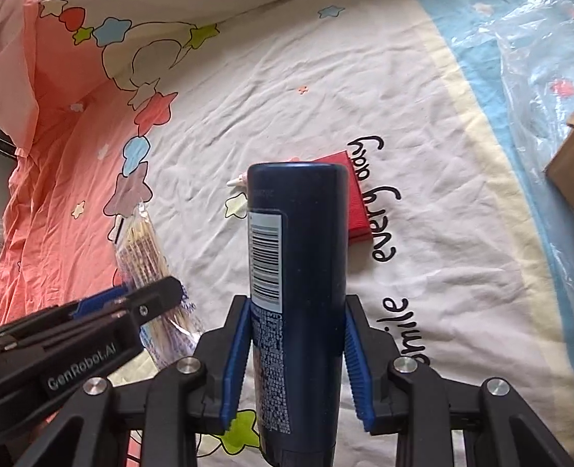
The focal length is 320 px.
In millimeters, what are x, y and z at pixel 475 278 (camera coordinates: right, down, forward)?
(146, 36, 213)

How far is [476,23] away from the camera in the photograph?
25.8cm

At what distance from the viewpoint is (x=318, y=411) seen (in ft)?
0.314

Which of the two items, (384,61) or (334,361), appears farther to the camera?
(384,61)

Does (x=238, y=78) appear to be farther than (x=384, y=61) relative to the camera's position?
Yes

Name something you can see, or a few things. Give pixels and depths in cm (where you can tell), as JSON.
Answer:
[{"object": "crumpled clear plastic bag", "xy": [546, 79]}, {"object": "dark blue bottle", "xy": [297, 285], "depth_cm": 9.5}]

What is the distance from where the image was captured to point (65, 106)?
18.46 inches

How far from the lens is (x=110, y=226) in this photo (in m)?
0.384

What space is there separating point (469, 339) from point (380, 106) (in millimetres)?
224

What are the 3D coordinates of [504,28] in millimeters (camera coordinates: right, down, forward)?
(225, -212, 217)

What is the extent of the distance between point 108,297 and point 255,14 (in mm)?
432

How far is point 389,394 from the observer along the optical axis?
0.068 metres

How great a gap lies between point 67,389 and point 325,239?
10.0 cm

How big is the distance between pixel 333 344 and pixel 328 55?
0.327 meters

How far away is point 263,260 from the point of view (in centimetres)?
9.9

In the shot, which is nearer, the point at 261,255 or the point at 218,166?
the point at 261,255

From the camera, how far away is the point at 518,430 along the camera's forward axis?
0.157ft

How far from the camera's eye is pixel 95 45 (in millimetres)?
384
